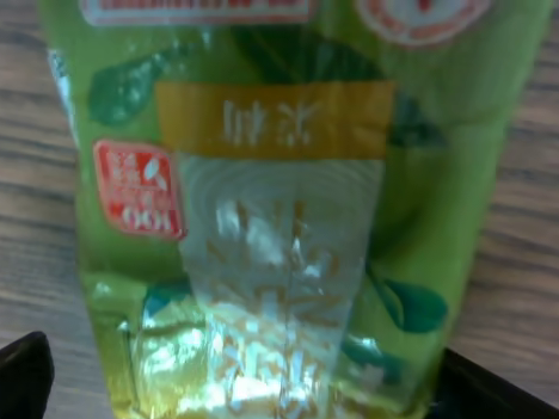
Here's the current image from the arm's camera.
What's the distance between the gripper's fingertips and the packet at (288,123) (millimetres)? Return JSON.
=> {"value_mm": 61}
